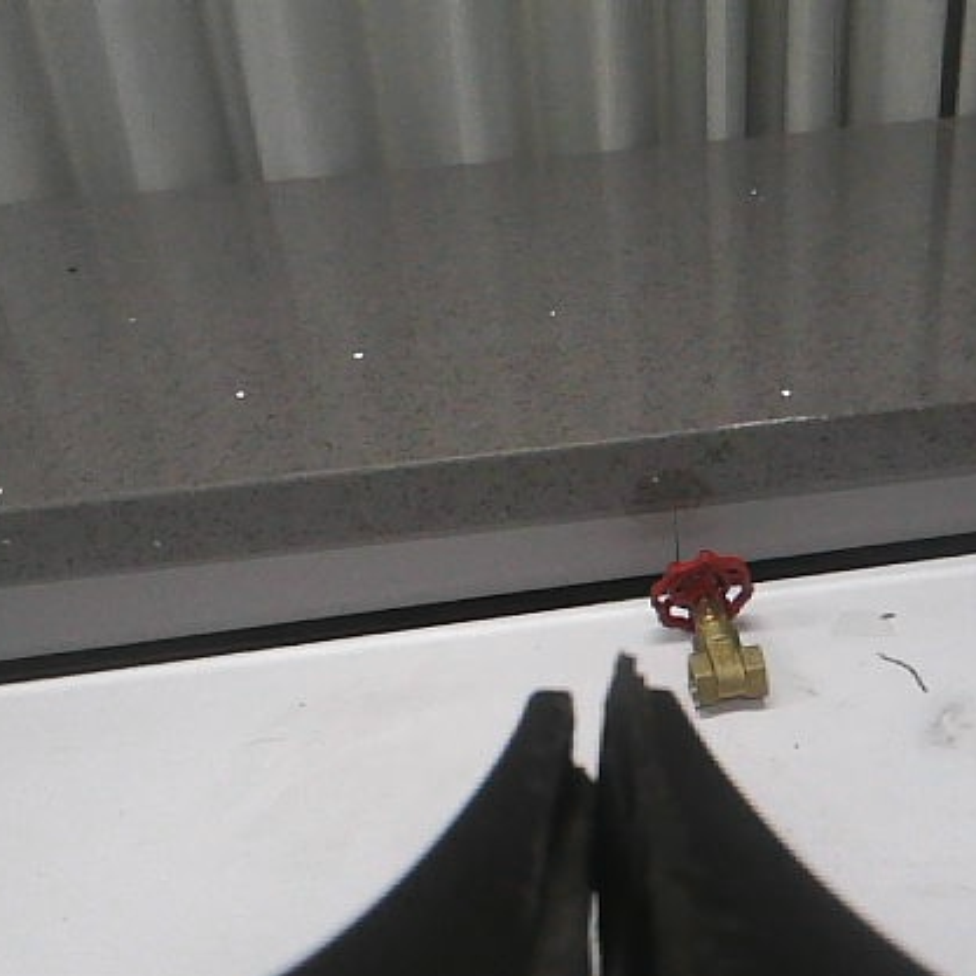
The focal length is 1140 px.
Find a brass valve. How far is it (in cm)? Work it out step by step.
Location: (703, 590)
Endpoints: (695, 557), (720, 700)
Span in pixels = sqrt((720 - 695)^2 + (700 - 557)^2) = 145 px
Physical span: about 7.2 cm
Distance = focal length * physical span / span in pixels = 1140 * 7.2 / 145 = 56.6 cm
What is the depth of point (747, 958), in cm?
7.2
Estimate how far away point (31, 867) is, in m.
0.472
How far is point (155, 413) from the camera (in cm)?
63.4
